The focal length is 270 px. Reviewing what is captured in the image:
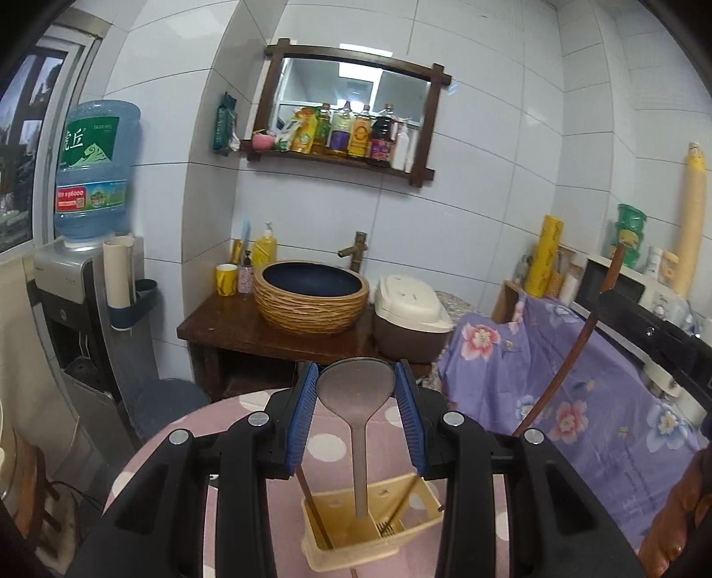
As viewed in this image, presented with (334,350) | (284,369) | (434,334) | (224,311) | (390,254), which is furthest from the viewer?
(390,254)

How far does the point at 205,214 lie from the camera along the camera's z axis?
788 mm

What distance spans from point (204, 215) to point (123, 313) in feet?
1.40

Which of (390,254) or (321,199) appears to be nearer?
(321,199)

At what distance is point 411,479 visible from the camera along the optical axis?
0.871 feet

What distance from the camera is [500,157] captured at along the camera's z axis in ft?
3.25

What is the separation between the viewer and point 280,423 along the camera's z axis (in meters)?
0.08

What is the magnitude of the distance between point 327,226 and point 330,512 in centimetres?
100.1

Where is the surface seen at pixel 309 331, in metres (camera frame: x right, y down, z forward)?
(-0.138, 0.095, 0.781)

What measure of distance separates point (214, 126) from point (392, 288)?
2.511 ft

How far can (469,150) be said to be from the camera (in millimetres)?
982

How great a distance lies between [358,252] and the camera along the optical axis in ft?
3.42

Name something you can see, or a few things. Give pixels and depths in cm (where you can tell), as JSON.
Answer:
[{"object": "yellow utensil caddy", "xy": [356, 534]}, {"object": "grey rice paddle", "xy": [356, 391], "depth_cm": 11.5}, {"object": "water bottle", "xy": [95, 170]}]

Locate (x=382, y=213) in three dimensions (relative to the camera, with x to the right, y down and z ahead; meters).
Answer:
(0.107, -0.349, 1.075)

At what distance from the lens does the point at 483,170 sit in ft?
3.33

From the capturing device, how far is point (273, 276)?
0.93 metres

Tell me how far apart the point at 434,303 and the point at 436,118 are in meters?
0.79

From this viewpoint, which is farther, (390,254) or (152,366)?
(390,254)
